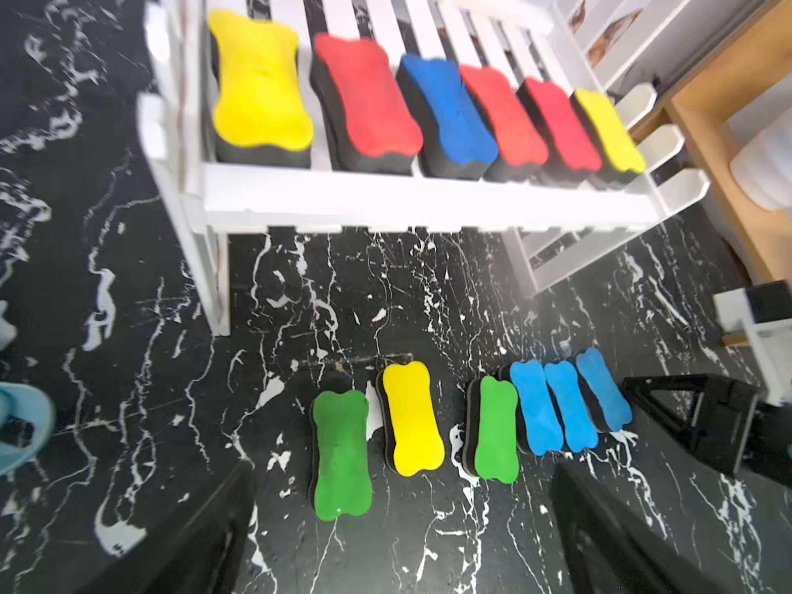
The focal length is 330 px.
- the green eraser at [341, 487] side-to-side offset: 0.04 meters left
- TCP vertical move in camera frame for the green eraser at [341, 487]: down
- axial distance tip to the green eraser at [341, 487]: 0.07 meters
